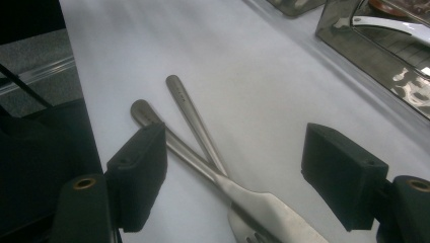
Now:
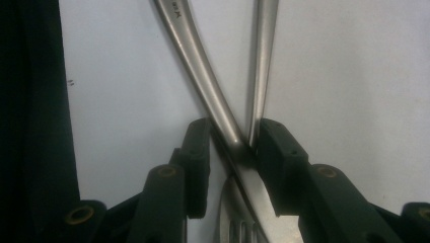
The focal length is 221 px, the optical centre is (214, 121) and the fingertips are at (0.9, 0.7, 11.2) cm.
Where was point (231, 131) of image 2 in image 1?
[213, 172]
